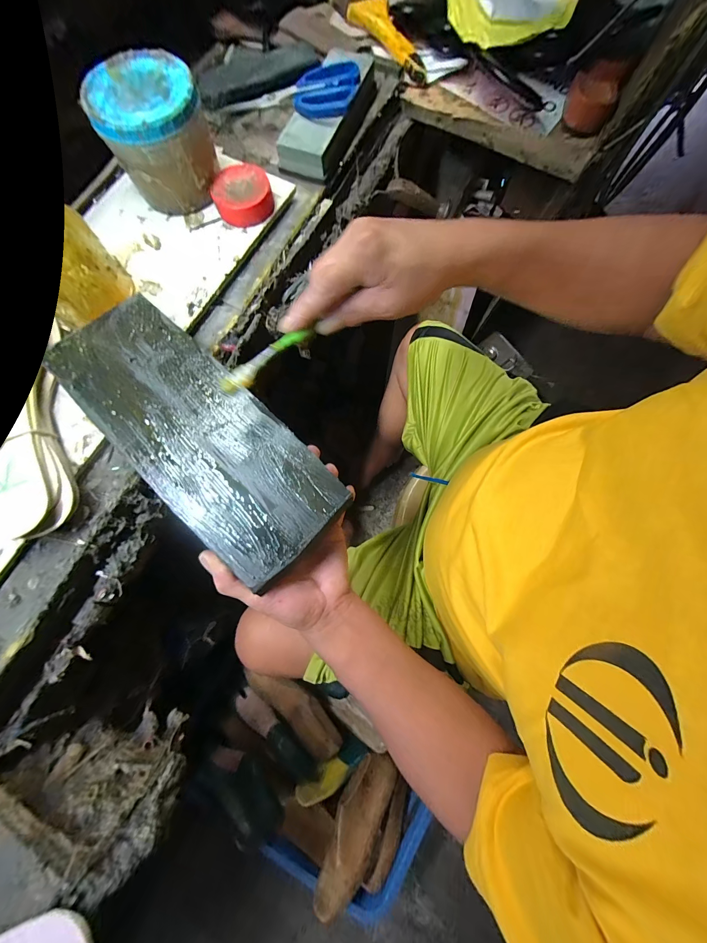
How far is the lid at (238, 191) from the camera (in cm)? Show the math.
Opposite edges: (242, 162), (242, 228)
Real size ≈ 7.7 cm
Size in pixels = 228 - 162 = 66 px
Focal length ≈ 320 px
Distance = focal length × real size / size in pixels = 320 × 7.7 / 66 = 37.3 cm
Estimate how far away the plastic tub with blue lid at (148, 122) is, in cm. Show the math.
Opposite edges: (117, 53), (196, 212)
Real size ≈ 19.6 cm
Size in pixels = √((196 - 117)² + (212 - 53)²) = 178 px
Distance = focal length × real size / size in pixels = 320 × 19.6 / 178 = 35.2 cm
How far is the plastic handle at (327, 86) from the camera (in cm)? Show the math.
Opposite edges: (295, 86), (359, 85)
Real size ≈ 7.8 cm
Size in pixels = √((359 - 295)² + (86 - 85)²) = 64 px
Distance = focal length × real size / size in pixels = 320 × 7.8 / 64 = 39.0 cm
